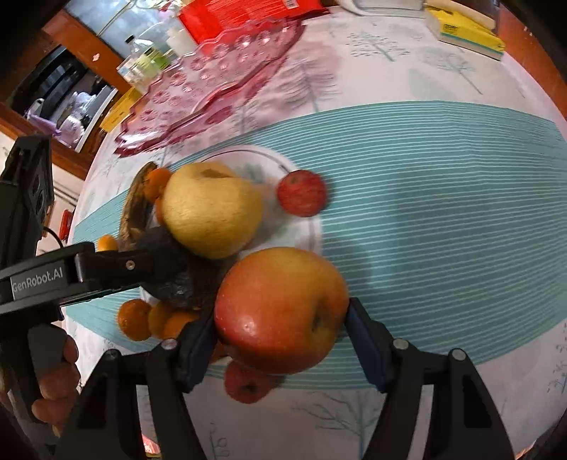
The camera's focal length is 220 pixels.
The spot at pixel (272, 208) is less than 20 cm from camera, true?
a. No b. Yes
=> b.
Okay, the spot at pixel (201, 345) versus the spot at pixel (178, 158): which one's closer to the camera?
a. the spot at pixel (201, 345) b. the spot at pixel (178, 158)
=> a.
What's the camera depth reading for the spot at pixel (274, 319)?
a. 15.8 cm b. 4.3 cm c. 8.3 cm d. 2.3 cm
=> c.
